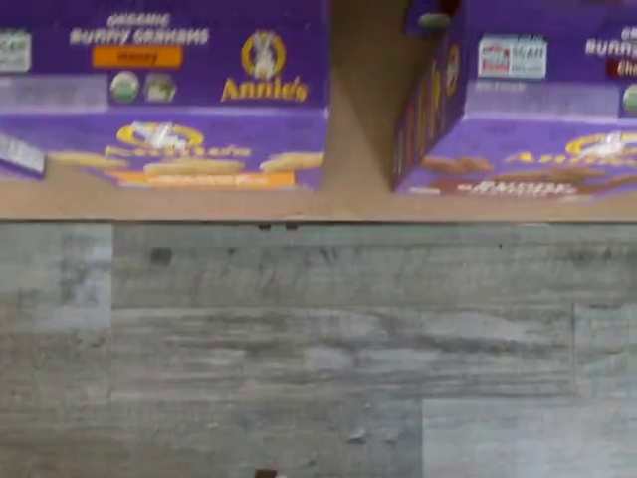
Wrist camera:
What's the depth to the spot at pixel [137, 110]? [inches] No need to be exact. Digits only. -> 9
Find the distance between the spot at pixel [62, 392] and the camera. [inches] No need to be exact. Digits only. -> 19
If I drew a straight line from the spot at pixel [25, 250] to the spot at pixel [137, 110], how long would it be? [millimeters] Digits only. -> 317
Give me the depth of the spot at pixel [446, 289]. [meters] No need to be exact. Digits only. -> 0.49
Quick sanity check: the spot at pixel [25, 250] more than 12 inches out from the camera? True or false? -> true
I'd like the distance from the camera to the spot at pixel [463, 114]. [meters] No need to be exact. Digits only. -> 0.23
